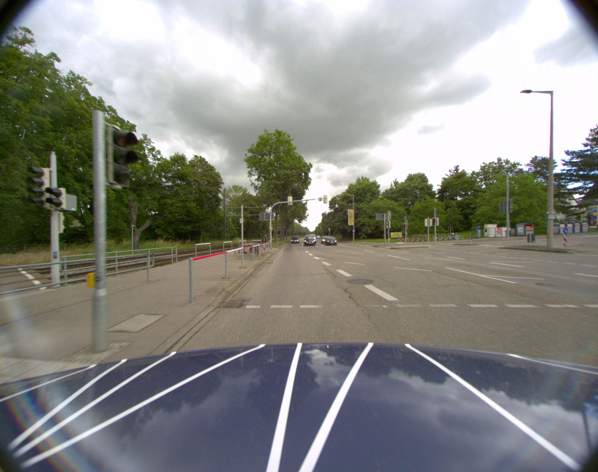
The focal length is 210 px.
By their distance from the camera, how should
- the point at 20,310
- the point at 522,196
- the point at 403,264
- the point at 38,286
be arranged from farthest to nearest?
the point at 522,196, the point at 403,264, the point at 38,286, the point at 20,310

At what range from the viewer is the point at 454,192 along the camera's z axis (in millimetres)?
48889

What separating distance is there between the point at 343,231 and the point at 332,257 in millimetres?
57435

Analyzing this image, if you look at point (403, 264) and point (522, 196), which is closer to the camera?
point (403, 264)

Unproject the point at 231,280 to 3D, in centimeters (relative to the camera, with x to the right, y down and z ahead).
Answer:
(-254, 155, 774)

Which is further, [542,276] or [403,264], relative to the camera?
[403,264]

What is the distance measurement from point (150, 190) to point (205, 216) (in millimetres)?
7744

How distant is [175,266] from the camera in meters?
11.0

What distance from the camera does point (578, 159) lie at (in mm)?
39095

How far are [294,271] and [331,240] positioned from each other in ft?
70.5

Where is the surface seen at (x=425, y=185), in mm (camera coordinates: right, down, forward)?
(28223, -11962, 47473)

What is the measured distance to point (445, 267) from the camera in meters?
9.14

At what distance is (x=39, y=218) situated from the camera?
16783 millimetres

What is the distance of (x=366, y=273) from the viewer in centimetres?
816

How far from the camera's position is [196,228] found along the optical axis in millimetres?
30791

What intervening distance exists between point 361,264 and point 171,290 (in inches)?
323

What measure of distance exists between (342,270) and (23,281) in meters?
12.1

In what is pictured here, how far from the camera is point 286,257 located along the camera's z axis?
16.5 metres

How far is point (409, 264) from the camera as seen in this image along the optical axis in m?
10.2

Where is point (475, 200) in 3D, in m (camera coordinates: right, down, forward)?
(37.75, -8.15, 45.17)

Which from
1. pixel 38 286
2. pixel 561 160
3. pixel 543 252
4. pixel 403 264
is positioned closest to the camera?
pixel 38 286

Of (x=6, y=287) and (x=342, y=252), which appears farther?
(x=342, y=252)

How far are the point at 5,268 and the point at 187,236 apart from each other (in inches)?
982
